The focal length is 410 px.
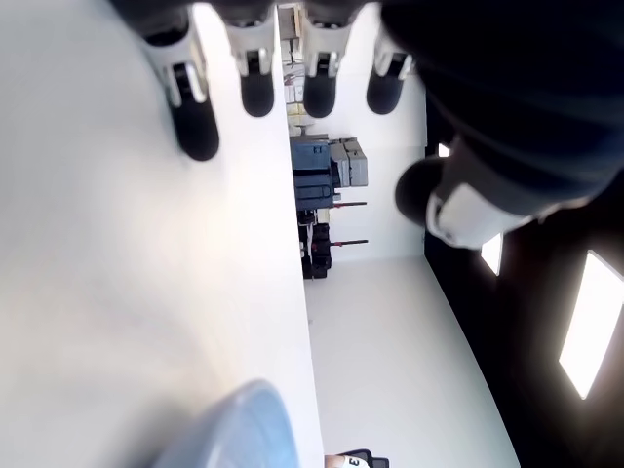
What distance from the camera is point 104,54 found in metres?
0.07

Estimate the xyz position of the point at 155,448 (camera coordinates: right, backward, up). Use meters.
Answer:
(-0.040, -0.088, -0.055)

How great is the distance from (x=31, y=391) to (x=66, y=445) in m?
0.01

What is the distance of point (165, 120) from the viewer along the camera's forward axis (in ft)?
0.35

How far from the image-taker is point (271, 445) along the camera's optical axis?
13.0cm

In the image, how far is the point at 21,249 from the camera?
0.05 m

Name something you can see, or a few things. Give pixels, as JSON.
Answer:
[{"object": "plate", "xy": [245, 429]}]

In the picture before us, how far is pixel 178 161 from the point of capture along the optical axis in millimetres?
122

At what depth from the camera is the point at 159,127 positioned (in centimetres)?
10.4

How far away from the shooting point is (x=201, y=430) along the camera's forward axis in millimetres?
73

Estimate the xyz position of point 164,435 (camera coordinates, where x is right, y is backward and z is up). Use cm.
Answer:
(-4.0, -9.4, -5.4)

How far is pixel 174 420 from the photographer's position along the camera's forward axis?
0.10m
